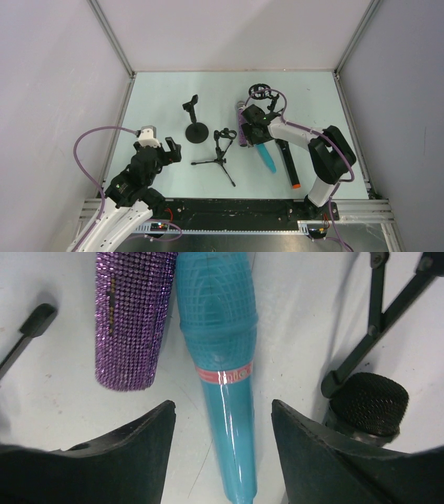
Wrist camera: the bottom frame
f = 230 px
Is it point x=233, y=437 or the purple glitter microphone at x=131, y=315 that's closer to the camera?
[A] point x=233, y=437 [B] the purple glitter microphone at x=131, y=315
[B] the purple glitter microphone at x=131, y=315
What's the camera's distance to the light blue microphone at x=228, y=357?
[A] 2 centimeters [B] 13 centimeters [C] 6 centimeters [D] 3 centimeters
[B] 13 centimeters
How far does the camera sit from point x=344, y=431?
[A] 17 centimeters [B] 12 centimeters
[A] 17 centimeters
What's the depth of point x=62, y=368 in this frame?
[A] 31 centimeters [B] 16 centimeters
[B] 16 centimeters
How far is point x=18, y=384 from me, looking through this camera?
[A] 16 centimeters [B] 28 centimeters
[A] 16 centimeters
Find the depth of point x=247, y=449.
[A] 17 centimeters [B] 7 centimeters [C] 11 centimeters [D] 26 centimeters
[A] 17 centimeters
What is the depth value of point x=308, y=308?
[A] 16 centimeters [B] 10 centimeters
[A] 16 centimeters
